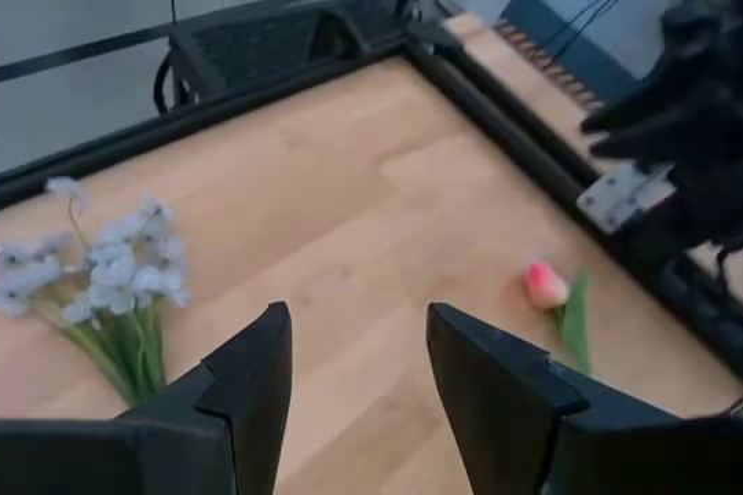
How wide does the loose pink blossom measure (millimeters)? Number only.
=> 34
